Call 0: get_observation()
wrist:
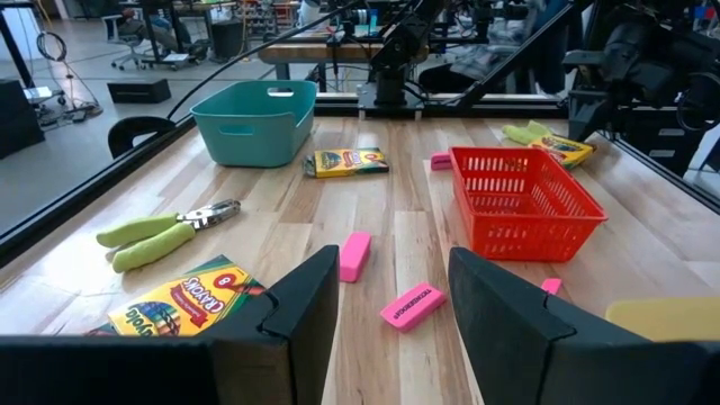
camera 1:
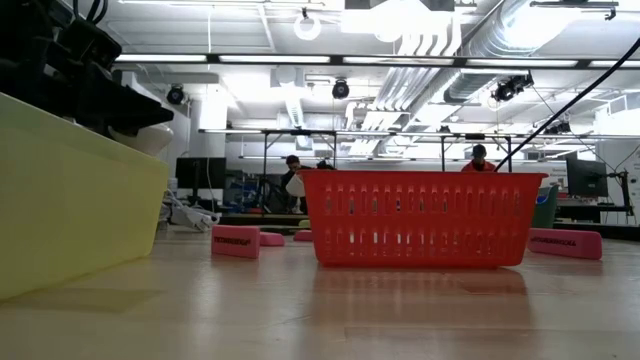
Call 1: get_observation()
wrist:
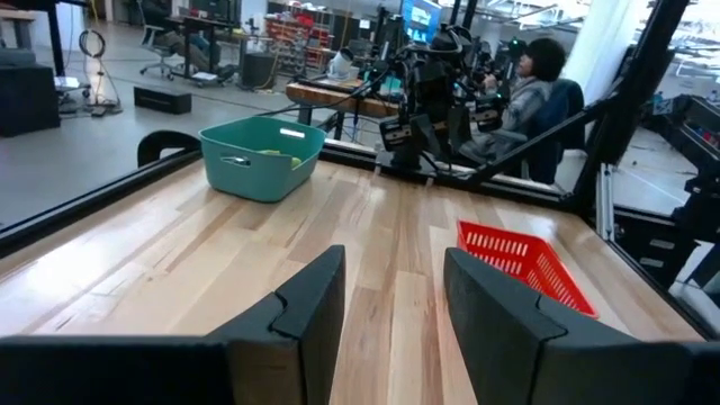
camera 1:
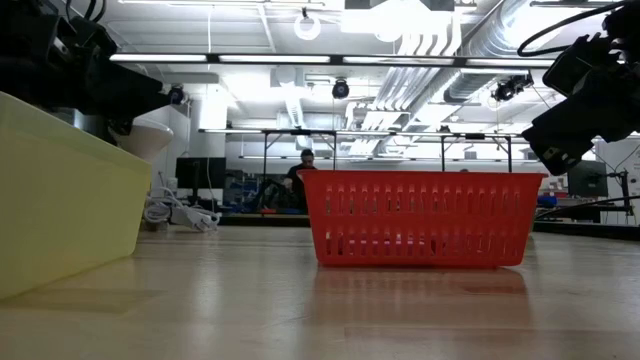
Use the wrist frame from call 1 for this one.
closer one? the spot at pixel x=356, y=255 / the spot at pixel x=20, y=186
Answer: The spot at pixel x=356, y=255.
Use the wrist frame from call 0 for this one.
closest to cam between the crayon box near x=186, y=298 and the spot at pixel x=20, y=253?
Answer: The crayon box near x=186, y=298.
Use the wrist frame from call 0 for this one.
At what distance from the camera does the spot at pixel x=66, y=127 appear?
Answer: 286.0 centimetres.
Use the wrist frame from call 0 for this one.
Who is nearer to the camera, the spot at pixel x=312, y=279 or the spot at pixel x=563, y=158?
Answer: The spot at pixel x=312, y=279.
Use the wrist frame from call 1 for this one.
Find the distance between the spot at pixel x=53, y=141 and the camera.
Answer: 220.5 centimetres.
